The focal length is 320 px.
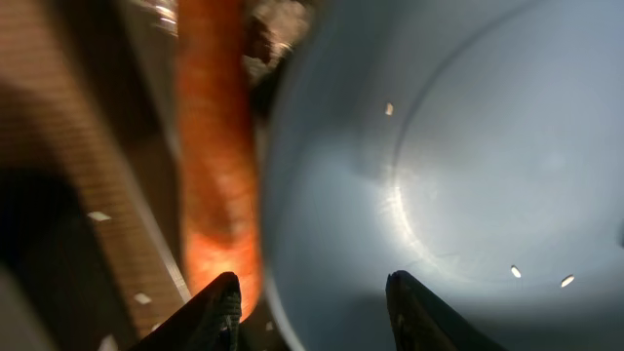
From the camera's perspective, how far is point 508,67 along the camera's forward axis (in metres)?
0.10

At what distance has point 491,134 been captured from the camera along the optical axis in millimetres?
113

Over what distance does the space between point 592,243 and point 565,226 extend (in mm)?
16

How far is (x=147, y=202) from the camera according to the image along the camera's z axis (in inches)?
5.00

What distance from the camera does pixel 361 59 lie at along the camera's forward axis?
10.3 cm

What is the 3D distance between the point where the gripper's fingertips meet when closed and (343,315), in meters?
0.06

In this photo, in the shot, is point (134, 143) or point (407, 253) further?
point (407, 253)

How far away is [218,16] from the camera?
8.1cm

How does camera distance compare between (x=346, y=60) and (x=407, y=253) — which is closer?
(x=346, y=60)

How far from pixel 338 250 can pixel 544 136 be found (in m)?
0.09

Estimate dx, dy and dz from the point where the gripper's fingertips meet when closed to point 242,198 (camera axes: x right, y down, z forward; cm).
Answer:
(-2.2, -2.7, 0.4)

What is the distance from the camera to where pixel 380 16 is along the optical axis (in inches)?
3.81

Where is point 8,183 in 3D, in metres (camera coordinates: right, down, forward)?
(-0.110, 0.003, 0.113)

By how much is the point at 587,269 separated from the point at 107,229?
0.21 m

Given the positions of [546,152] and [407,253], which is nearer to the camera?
[546,152]

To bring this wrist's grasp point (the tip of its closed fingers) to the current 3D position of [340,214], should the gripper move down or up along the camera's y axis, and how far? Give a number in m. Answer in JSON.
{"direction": "up", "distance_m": 0.018}

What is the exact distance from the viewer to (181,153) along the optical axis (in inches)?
3.73

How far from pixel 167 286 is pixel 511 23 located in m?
0.17

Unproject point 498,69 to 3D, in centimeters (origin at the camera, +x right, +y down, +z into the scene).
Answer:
(6.1, -3.5, 10.4)

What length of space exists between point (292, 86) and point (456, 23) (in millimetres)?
55

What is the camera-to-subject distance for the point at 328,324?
0.14 m

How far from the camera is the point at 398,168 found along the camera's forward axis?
0.398ft

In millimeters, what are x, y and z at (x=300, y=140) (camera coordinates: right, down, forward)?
(-5, -12, 114)

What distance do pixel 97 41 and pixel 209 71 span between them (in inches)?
1.82

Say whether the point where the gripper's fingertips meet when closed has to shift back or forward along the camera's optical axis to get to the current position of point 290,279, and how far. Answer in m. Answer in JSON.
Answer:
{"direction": "forward", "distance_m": 0.039}
